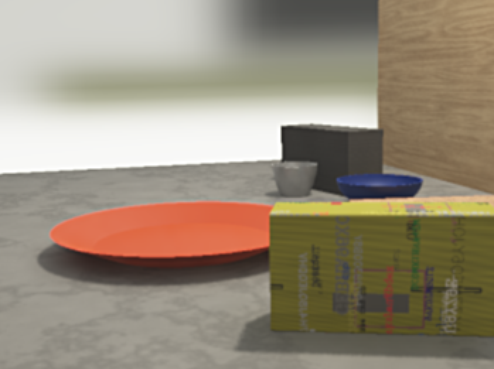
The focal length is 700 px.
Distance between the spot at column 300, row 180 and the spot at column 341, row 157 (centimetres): 6
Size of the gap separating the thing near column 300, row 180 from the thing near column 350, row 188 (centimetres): 6
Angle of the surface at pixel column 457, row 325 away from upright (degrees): 0
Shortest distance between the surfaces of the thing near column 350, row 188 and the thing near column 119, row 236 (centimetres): 11
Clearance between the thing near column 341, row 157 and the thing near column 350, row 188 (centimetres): 3
